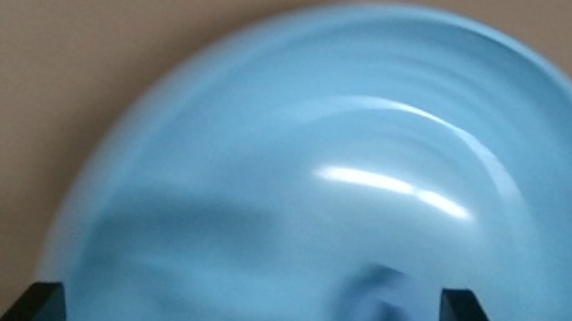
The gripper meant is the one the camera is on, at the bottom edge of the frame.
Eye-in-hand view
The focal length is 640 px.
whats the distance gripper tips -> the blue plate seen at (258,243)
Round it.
4 cm
